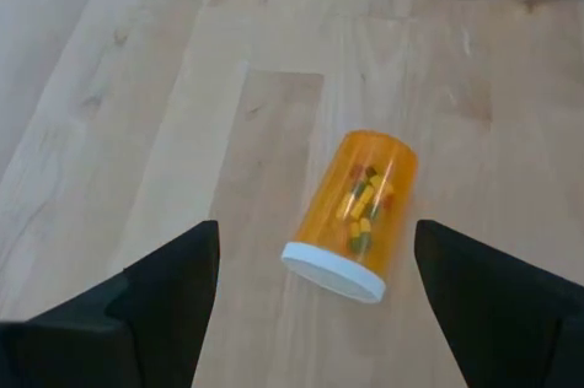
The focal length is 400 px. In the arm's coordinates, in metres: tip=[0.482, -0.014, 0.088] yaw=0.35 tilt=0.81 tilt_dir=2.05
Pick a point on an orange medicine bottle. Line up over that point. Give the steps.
Orange medicine bottle: at (354, 211)
Spot straight below the gripper: (327, 274)
Offset right in the image: about 0.013 m
Offset up in the image: about 0.028 m
Image right, in the arm's axes = (cos(yaw), sin(yaw)) = (cos(0.35), sin(0.35)) = (0.939, 0.343)
Image up, in the arm's axes = (-sin(yaw), cos(yaw)) = (-0.343, 0.939)
Move = offset right * image right + offset up * image up = 0.013 * (0.939, 0.343) + 0.028 * (-0.343, 0.939) = (0.003, 0.031) m
Target = tip + move = (0.482, -0.014) + (0.003, 0.031) = (0.485, 0.017) m
Distance to move = sqrt(0.003^2 + 0.031^2) = 0.031 m
Already lined up (within 0.02 m)? 0.031 >= 0.02, so no
